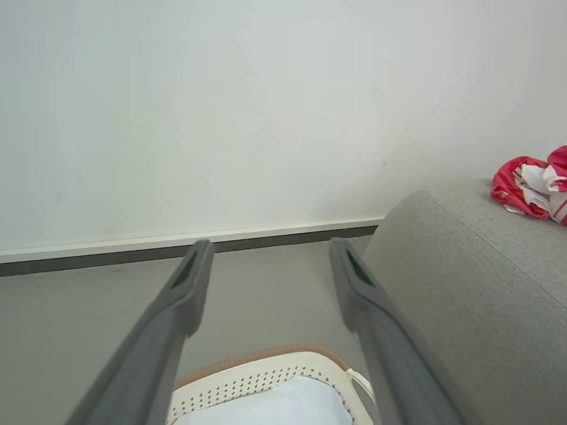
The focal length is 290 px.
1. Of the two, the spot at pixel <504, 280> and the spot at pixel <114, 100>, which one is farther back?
The spot at pixel <114, 100>, I'd say.
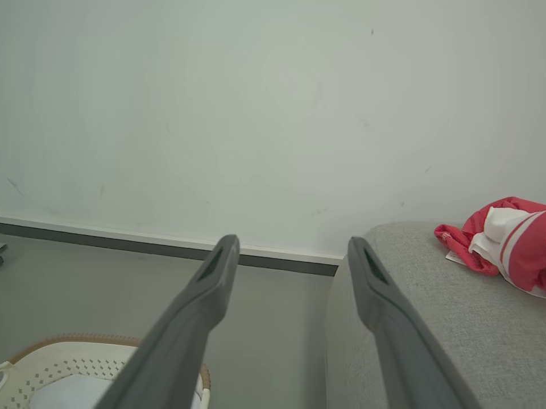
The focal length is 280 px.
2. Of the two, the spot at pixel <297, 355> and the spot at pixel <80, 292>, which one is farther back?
The spot at pixel <80, 292>, I'd say.
